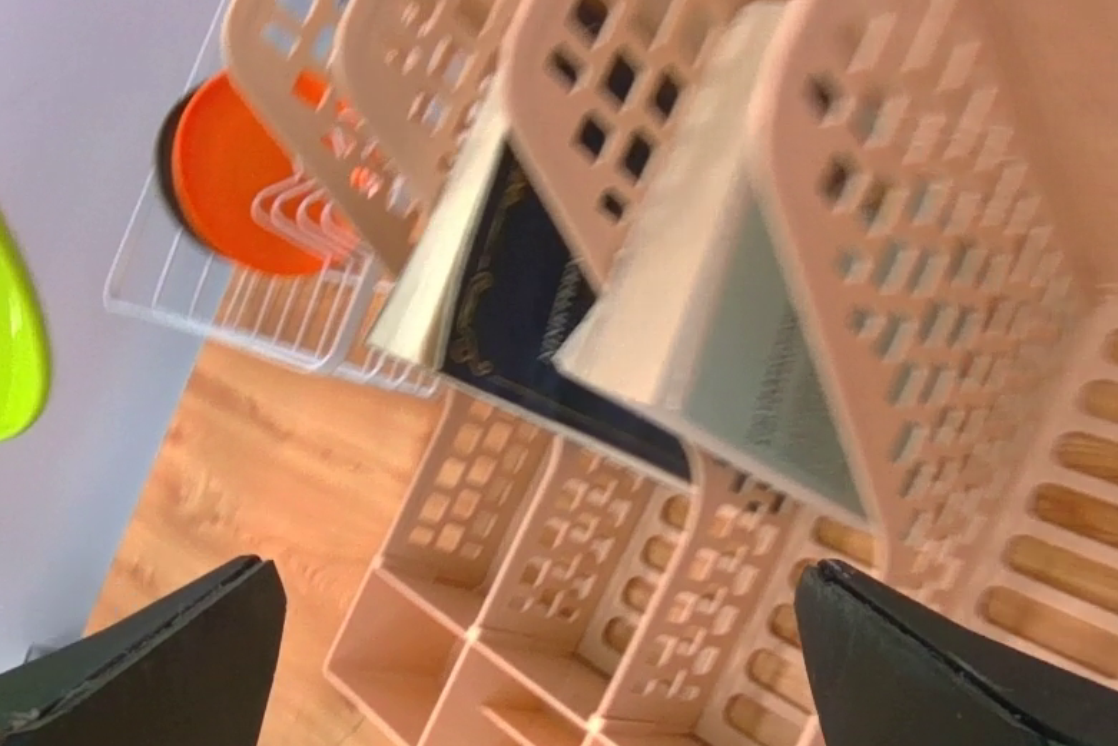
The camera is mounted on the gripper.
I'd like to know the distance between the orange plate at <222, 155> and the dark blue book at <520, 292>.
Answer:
42.3 centimetres
